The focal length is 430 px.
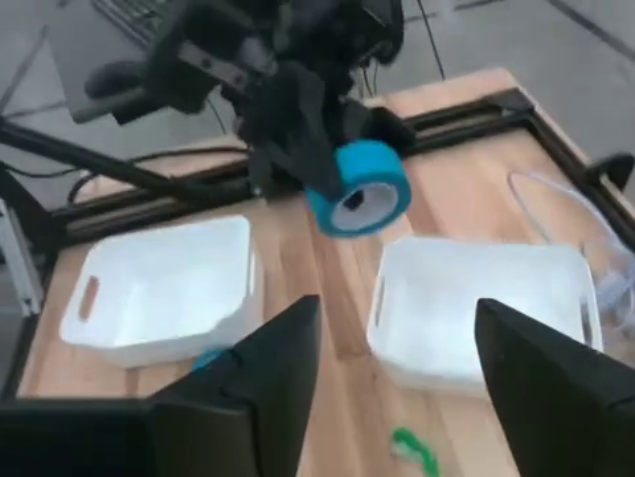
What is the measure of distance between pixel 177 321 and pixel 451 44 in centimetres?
277.3

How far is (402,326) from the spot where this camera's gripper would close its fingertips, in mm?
368

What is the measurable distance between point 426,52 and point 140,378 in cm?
264.2

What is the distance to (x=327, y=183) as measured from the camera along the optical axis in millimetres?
235

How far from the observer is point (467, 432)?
1.262 ft

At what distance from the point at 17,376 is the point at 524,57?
2774 mm

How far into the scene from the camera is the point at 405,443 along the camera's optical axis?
0.384 m

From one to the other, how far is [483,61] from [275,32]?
2.626m

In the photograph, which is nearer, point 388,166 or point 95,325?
point 388,166

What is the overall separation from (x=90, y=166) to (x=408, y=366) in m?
0.475

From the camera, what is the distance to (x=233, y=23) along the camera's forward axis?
0.795ft

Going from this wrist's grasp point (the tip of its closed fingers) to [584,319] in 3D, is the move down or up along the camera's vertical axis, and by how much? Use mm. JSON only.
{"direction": "down", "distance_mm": 56}

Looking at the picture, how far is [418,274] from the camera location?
18.78 inches

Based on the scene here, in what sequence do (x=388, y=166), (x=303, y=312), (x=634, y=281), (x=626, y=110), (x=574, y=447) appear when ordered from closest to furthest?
(x=574, y=447)
(x=303, y=312)
(x=388, y=166)
(x=634, y=281)
(x=626, y=110)

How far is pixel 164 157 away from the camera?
77.0 cm

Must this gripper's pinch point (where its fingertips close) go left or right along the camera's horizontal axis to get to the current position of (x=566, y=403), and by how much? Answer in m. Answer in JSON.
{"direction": "right", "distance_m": 0.018}

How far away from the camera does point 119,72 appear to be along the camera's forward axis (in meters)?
0.837

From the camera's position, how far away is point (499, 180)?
0.577 meters

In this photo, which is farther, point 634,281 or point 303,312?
point 634,281

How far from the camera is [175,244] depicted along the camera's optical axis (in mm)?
543

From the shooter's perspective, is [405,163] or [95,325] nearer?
[95,325]

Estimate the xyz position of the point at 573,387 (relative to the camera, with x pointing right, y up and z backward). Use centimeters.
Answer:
(3.9, -2.3, -6.2)

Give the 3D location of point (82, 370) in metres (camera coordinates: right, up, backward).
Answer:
(-0.272, -0.154, -0.525)

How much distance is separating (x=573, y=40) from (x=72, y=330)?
9.804 ft

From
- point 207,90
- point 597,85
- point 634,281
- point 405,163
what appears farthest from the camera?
point 597,85

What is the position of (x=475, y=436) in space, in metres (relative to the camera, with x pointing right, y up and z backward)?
(0.146, -0.183, -0.382)

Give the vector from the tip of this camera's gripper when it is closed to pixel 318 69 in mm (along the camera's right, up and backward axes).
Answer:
(-20, 132, -181)
